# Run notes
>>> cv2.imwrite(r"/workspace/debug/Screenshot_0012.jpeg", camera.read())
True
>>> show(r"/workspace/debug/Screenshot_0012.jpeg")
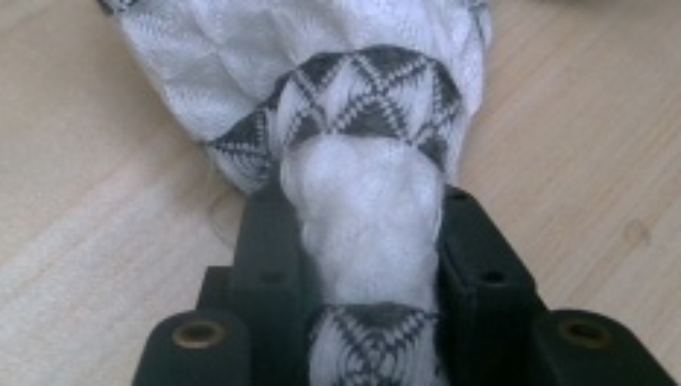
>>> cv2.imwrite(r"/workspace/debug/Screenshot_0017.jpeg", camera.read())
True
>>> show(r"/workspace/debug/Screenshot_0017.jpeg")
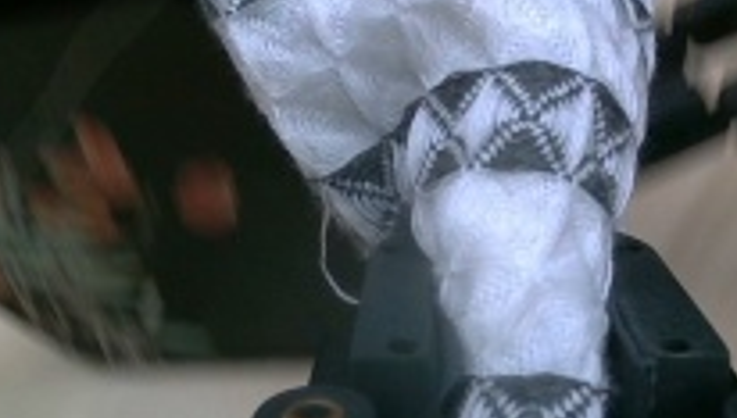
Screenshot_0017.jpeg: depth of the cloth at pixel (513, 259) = 8 centimeters
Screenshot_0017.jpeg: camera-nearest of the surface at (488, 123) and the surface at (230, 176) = The surface at (488, 123)
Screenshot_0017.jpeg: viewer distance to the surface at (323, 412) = 7 centimeters
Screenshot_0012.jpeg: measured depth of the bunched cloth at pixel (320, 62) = 8 centimeters
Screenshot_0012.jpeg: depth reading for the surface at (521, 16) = 15 centimeters
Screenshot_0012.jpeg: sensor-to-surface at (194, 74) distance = 9 centimeters
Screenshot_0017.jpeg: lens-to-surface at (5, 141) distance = 20 centimeters
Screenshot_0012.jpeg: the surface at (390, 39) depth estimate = 8 centimeters
